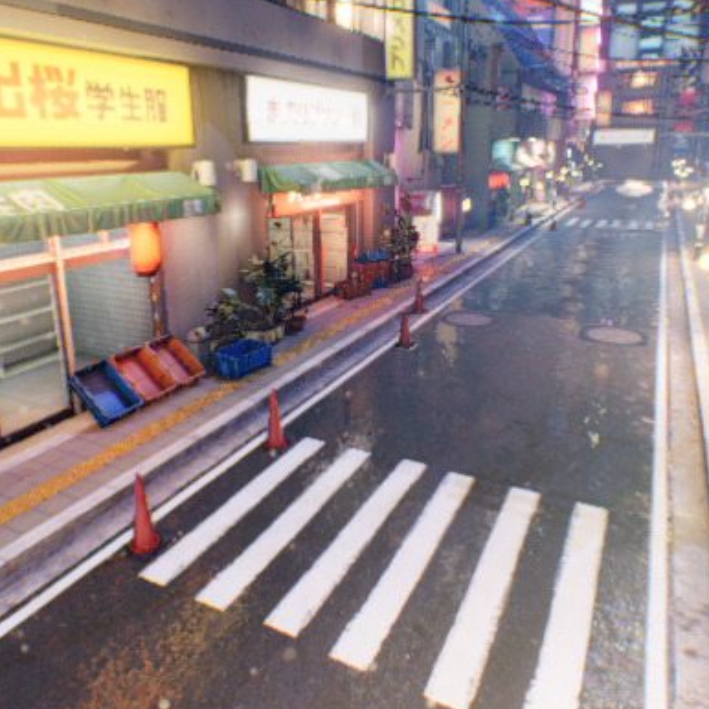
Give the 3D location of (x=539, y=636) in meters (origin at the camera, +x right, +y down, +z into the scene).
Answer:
(1.59, 2.38, 5.38)

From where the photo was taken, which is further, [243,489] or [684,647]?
[243,489]

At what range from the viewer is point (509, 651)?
5.24 meters

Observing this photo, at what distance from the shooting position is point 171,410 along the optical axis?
30.3ft

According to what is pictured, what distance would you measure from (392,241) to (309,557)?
11.8 metres

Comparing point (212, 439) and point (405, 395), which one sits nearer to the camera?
point (212, 439)

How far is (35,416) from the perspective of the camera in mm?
9120

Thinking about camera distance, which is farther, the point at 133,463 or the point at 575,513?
the point at 133,463

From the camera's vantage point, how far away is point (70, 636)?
17.9ft

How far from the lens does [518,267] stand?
20.1 metres

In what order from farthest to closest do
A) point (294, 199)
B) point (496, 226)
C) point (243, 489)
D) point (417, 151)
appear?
point (496, 226) → point (417, 151) → point (294, 199) → point (243, 489)

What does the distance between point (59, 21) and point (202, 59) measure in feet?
9.18

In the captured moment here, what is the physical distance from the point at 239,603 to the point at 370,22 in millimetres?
15388

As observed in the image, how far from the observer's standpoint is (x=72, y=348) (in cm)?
879

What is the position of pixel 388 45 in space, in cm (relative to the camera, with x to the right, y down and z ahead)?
(96, -878, 1571)

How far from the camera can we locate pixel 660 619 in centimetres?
553

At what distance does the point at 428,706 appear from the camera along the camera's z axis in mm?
4779

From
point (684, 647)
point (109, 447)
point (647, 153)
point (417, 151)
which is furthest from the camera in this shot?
point (647, 153)

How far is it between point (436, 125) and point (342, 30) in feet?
35.9

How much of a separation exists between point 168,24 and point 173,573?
26.4 feet

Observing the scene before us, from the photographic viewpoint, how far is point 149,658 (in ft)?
17.1

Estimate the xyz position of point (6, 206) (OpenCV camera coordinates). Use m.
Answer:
(-4.20, -1.81, 6.91)

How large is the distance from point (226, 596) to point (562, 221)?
3019cm
